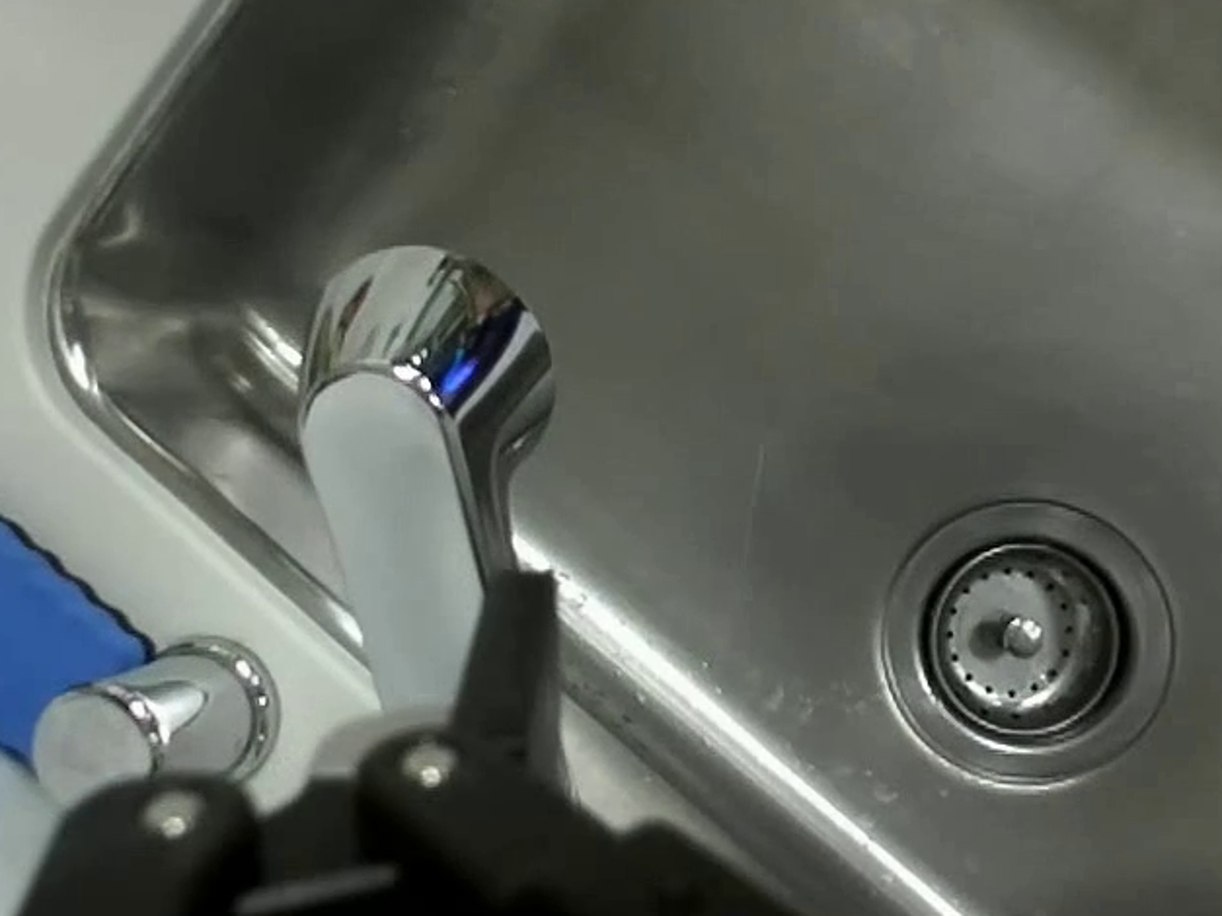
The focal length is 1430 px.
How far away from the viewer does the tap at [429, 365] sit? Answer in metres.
0.298 m.
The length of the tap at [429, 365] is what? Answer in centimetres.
9.1 cm.
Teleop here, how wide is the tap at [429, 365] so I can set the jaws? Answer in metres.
0.045 m.
